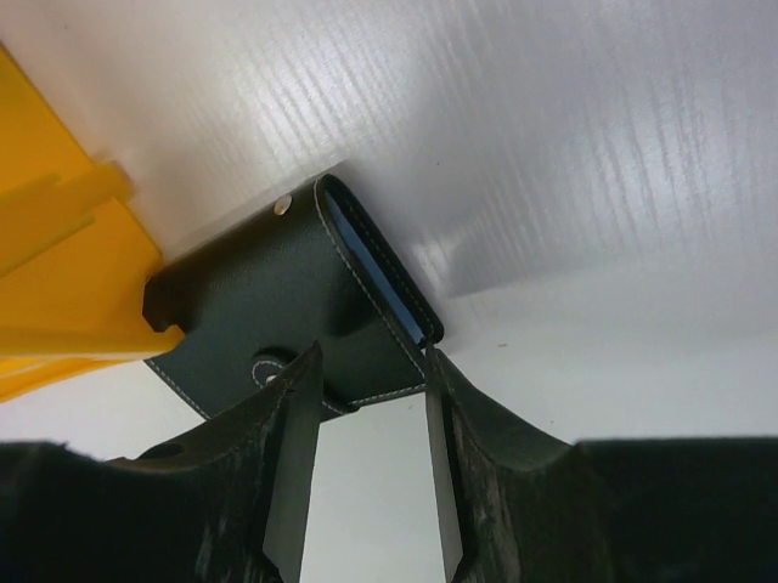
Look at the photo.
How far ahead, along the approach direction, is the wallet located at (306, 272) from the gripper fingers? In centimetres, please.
1.8 centimetres.

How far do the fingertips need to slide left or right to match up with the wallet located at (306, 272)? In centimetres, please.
2.0 centimetres left.

